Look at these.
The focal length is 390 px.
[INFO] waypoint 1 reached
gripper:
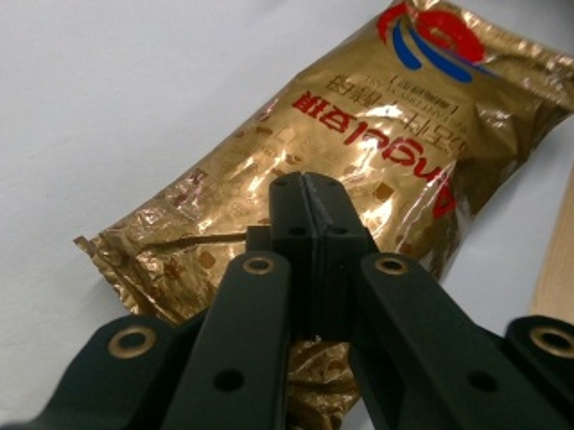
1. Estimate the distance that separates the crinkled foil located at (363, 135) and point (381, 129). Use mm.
6 mm
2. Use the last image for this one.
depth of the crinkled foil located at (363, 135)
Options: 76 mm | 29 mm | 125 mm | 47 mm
125 mm
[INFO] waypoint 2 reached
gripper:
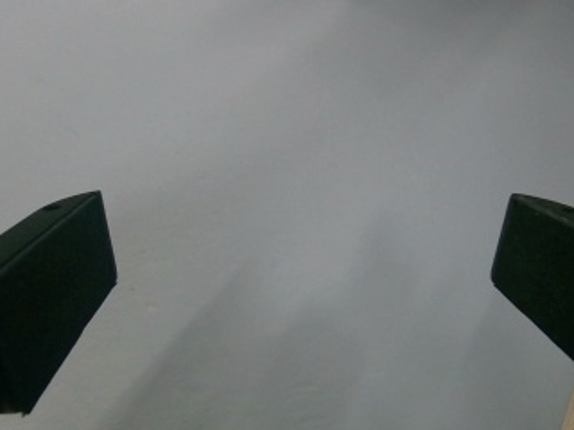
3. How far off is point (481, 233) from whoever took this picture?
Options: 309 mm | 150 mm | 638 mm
150 mm
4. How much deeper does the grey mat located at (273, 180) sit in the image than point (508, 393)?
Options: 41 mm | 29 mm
41 mm
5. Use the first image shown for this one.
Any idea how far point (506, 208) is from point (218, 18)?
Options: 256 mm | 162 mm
162 mm
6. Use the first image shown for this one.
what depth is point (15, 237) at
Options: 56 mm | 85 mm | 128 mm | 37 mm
128 mm
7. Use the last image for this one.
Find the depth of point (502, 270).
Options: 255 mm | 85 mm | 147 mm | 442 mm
85 mm
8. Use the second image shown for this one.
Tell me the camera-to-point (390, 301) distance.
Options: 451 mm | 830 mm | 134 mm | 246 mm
134 mm
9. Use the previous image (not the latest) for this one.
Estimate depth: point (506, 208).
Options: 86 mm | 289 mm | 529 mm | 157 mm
157 mm
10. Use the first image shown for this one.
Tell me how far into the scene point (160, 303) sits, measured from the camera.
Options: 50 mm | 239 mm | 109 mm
109 mm
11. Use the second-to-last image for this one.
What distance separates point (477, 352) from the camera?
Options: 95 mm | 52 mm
52 mm
